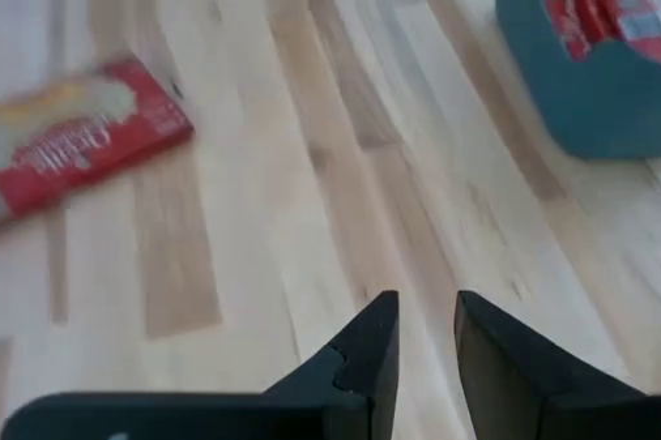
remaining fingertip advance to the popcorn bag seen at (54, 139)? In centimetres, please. ~21.7 cm
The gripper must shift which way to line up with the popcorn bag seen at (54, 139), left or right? left
